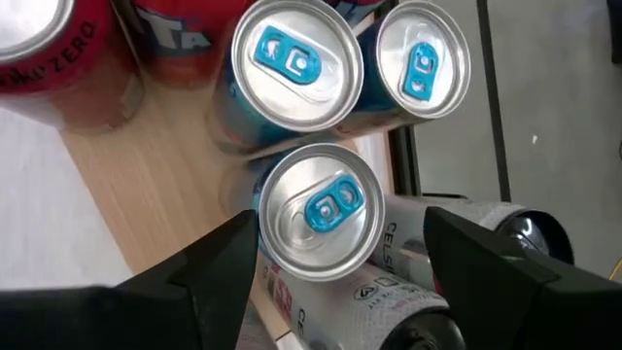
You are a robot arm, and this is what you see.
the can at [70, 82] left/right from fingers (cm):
left by 9.8
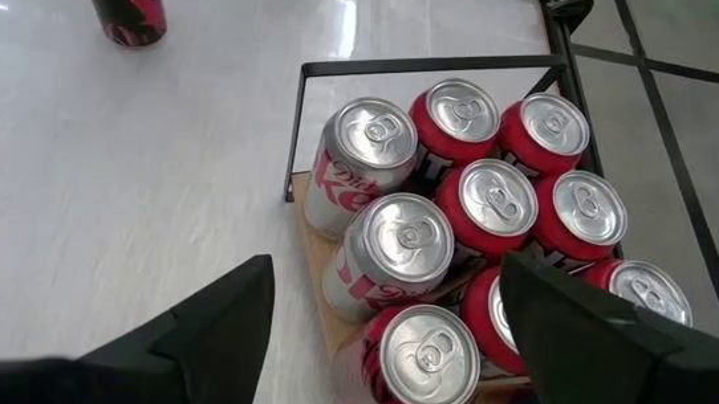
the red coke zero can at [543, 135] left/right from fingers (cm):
right by 12.7
